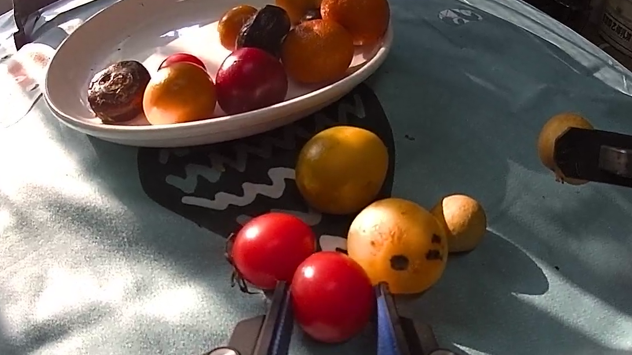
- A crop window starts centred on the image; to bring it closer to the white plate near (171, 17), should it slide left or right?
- Left.
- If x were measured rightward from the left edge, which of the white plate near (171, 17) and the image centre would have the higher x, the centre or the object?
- The centre.
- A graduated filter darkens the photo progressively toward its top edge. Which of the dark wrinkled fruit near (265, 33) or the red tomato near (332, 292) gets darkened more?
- The dark wrinkled fruit.
